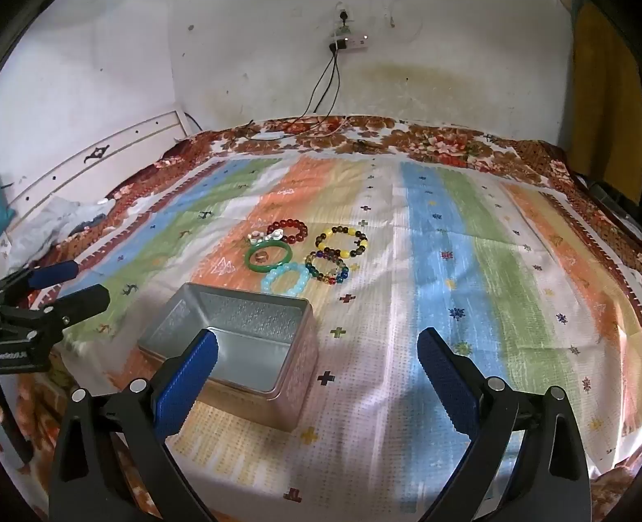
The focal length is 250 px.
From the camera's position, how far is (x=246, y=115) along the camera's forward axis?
1098 millimetres

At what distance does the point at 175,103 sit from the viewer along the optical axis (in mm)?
1049

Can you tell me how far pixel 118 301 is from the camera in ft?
0.977

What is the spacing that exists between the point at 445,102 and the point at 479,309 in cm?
100.9

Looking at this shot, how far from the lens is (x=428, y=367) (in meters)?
0.093

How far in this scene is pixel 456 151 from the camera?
780 millimetres

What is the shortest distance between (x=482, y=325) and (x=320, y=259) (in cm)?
24.2

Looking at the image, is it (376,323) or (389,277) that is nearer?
(376,323)

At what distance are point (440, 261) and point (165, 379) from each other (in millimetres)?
367

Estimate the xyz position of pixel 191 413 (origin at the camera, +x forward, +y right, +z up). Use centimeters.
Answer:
(18.1, -12.2, -14.2)

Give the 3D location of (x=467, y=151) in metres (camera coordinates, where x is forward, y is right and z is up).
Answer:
(0.772, 0.556, 0.416)

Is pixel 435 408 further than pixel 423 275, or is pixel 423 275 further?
pixel 423 275

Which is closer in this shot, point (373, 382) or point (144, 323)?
point (373, 382)

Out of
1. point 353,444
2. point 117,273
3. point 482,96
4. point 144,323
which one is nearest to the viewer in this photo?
point 353,444

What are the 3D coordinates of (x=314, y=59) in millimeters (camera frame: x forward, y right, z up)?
(857, -28, 895)

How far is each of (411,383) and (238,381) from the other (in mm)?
167

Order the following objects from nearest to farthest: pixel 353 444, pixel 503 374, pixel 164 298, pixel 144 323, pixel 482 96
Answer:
pixel 353 444 → pixel 503 374 → pixel 144 323 → pixel 164 298 → pixel 482 96

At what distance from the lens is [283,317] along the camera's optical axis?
0.737 feet

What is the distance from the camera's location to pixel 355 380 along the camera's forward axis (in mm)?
209

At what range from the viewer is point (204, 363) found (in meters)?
0.090

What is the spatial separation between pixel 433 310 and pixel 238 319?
223 millimetres

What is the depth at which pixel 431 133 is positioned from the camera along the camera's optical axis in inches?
33.97

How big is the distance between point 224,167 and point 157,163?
447 millimetres
